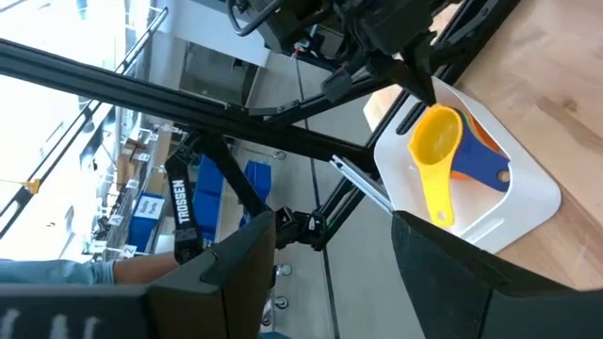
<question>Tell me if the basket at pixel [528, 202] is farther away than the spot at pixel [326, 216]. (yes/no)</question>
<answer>no</answer>
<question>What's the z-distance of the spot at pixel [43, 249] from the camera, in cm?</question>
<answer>301.8</answer>
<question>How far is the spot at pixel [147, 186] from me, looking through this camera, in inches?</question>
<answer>124.1</answer>
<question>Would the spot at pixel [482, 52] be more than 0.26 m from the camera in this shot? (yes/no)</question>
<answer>yes</answer>
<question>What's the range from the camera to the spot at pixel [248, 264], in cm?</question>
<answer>7.2</answer>
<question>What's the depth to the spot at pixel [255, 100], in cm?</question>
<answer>549.6</answer>
